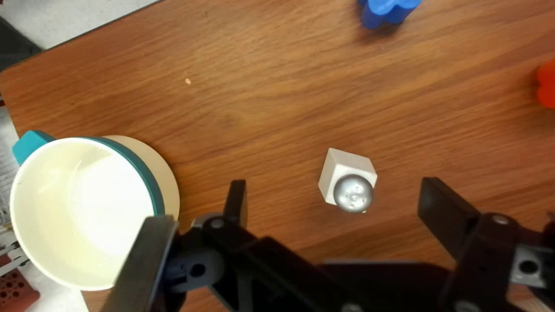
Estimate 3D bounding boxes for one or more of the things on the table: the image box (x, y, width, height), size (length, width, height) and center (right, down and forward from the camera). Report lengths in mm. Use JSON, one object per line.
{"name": "white block with silver knob", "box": [318, 148, 59, 64], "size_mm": [35, 34, 79], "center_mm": [52, 16, 246]}

